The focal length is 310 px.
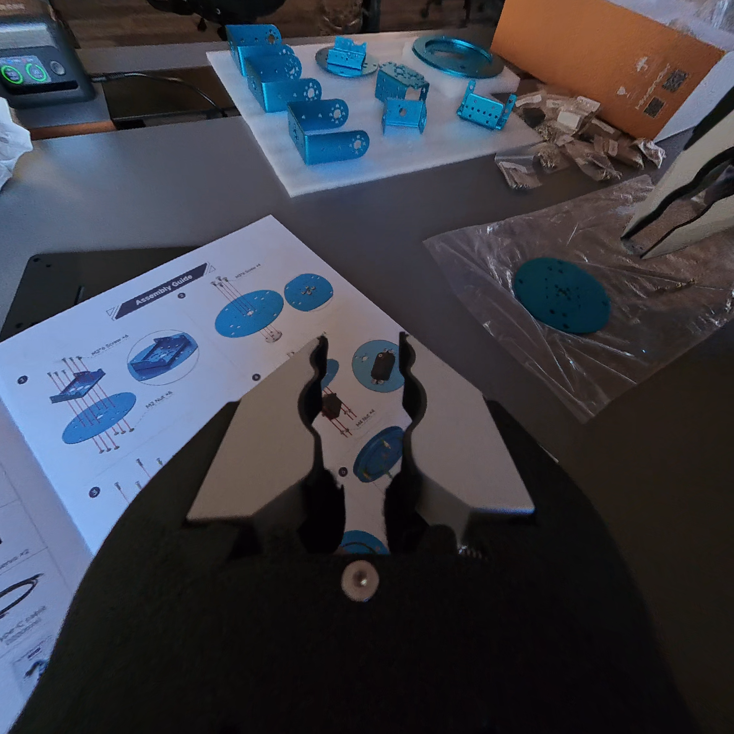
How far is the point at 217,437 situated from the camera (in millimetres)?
81

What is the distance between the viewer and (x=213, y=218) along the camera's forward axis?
25.6 centimetres

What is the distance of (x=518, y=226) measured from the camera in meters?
0.290

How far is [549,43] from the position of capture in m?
0.412

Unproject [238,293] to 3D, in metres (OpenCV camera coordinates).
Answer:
(-0.093, -0.054, 0.224)

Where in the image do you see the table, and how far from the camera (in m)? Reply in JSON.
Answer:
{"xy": [119, 190], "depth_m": 0.259}

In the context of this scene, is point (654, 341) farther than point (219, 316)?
Yes

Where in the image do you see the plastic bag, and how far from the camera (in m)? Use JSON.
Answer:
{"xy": [588, 317], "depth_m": 0.247}

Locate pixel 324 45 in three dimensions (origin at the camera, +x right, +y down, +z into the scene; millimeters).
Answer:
(-57, -431, 413)

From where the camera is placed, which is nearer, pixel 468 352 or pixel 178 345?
pixel 178 345

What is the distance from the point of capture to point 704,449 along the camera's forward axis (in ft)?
0.676

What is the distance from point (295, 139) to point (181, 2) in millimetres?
1816

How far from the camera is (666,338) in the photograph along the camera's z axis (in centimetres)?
24.6

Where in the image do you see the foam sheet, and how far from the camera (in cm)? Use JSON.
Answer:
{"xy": [357, 166], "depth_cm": 30.2}

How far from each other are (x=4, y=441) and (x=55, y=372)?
0.137ft

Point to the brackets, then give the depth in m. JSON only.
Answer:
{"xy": [325, 135], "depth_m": 0.276}

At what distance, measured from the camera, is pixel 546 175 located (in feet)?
1.094

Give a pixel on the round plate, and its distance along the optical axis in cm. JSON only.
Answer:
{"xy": [562, 294], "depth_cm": 25.7}

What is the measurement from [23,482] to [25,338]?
0.301 ft

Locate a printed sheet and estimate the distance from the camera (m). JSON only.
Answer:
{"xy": [166, 357], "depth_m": 0.194}

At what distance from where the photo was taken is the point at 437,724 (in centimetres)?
3.7

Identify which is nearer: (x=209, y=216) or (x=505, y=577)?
(x=505, y=577)
